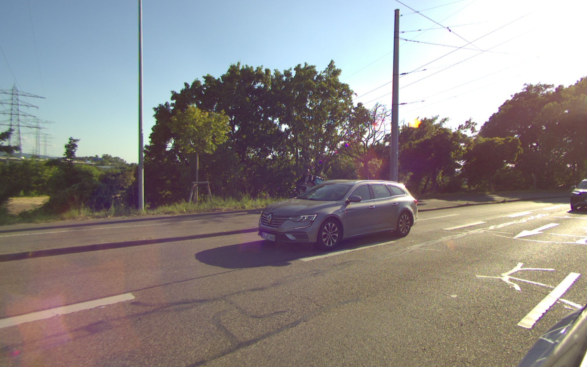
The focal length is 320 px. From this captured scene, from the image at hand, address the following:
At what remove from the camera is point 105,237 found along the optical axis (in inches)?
279

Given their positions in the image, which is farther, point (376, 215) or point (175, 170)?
point (175, 170)

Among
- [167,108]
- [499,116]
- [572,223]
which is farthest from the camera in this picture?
[499,116]

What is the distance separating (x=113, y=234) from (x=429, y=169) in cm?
2259

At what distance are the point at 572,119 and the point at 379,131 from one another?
118 feet

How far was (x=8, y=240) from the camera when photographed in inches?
255

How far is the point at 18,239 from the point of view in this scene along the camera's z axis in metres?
6.61

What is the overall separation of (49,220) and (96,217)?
1124 mm

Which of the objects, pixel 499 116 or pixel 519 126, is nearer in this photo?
pixel 519 126

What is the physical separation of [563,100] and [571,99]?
8.15m

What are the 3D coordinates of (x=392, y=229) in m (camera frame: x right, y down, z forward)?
(2.56, 1.15, 8.48)

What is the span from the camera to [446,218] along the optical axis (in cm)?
1236

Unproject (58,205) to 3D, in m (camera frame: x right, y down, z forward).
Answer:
(-8.68, 0.79, 11.88)

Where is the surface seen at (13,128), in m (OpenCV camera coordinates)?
(-10.38, -1.95, 11.89)

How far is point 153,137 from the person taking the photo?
19.6m

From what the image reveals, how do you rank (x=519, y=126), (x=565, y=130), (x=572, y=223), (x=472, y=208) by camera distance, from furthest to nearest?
(x=519, y=126) > (x=565, y=130) > (x=472, y=208) > (x=572, y=223)

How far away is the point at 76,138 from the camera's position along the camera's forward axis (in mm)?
12936

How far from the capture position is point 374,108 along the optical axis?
16.8 metres

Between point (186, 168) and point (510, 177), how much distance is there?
54.4 m

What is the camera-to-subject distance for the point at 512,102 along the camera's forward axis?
5410cm

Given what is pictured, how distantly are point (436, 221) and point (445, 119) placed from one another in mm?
42851

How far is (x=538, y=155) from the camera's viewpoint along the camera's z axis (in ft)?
123
